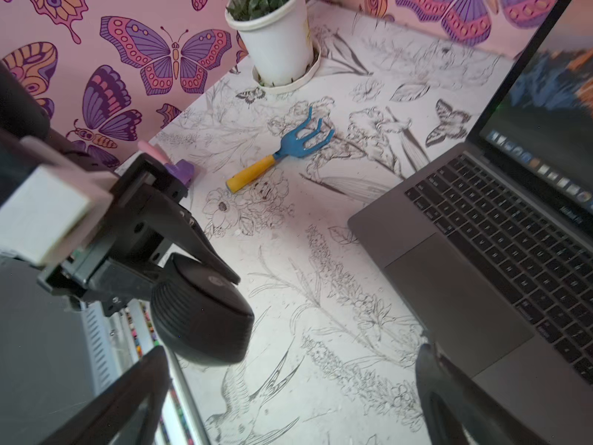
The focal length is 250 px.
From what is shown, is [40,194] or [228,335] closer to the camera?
[40,194]

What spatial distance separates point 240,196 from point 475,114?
41.3 centimetres

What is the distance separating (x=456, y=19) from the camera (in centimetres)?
47.3

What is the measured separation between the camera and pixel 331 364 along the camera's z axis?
321 mm

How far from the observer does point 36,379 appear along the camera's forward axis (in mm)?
432

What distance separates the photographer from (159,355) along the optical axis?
9.0cm

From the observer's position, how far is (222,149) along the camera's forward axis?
0.543 m

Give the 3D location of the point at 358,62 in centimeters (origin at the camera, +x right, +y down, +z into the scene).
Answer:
(13.0, -31.5, 52.7)

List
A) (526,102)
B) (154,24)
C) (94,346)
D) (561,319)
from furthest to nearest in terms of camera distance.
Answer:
(154,24)
(94,346)
(526,102)
(561,319)

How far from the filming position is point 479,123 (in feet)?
1.162

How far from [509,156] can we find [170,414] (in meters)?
0.563

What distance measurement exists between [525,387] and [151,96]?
0.861 meters

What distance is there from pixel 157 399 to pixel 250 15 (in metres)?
0.546

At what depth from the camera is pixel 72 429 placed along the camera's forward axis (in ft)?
0.197

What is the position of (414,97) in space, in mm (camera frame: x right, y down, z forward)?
(210, -208, 448)

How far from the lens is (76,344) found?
0.436 meters

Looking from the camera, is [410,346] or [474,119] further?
[474,119]

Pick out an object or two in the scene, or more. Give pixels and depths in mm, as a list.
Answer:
- yellow handle (254, 173): 468 mm
- black wireless mouse (206, 320): 120 mm
